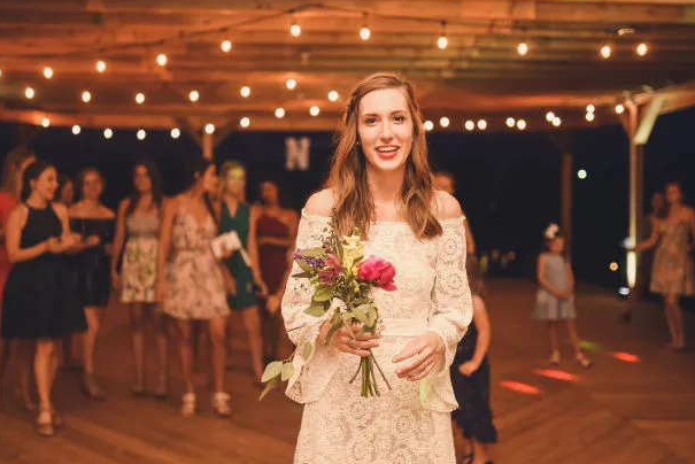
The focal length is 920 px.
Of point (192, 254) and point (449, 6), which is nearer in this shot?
point (192, 254)

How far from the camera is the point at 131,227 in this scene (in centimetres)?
628

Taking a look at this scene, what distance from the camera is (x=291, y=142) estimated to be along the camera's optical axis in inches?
784

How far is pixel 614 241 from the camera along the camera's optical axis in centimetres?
1535

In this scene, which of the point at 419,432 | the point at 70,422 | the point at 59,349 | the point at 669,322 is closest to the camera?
the point at 419,432

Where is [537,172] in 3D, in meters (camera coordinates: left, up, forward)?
(-4.37, 1.36, 21.19)

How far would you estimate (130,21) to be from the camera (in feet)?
24.2

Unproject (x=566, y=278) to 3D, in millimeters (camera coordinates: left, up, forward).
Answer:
(-1786, -379, 7479)

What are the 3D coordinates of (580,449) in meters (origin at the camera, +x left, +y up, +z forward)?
(-1.27, -1.19, 5.00)

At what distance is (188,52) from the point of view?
347 inches

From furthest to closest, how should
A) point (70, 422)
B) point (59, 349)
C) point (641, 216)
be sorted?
point (641, 216)
point (59, 349)
point (70, 422)

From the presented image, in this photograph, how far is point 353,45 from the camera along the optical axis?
8715mm

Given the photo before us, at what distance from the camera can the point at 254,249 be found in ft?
20.2

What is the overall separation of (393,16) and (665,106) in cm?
620

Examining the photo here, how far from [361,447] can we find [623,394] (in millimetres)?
4699

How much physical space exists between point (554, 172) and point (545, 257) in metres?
14.2

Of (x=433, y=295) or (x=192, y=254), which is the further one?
(x=192, y=254)

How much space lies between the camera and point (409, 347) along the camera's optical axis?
1.99m

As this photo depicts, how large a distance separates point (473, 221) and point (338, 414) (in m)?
18.8

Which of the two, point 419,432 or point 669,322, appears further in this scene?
point 669,322

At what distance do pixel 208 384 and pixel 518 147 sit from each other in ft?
66.1

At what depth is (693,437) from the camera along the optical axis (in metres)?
5.25

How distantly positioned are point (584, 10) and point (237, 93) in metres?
6.77
